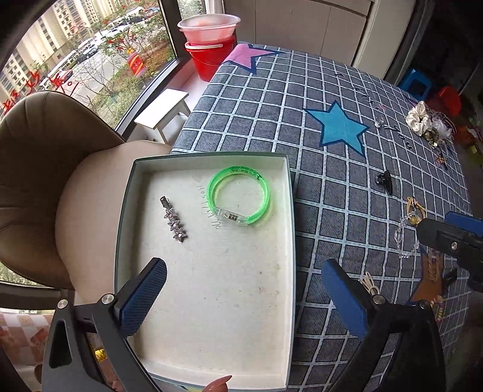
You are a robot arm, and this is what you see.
Operator: From where this photo was taken, how far away is the shallow white box located at <208, 163>?
Robot: 24.5 centimeters
Operator: How much deeper does the spot at <139, 136> sit in the image than the spot at <345, 339>?
Robot: 74.7 centimeters
Operator: What's the range from the camera to the white stool located at <163, 112>?
Robot: 80.2 centimeters
Operator: The star-studded hair clip located at <174, 219> is how far from the camera?
Robot: 22.4 centimeters
Operator: Which one is less deep in the scene, the spot at <175, 184> or the spot at <88, 186>?
Robot: the spot at <175, 184>
Operator: depth from camera for the spot at <229, 98>
Robot: 30.5 centimeters
Operator: What's the camera depth reading for the spot at <376, 110>?
Robot: 29.8 centimeters
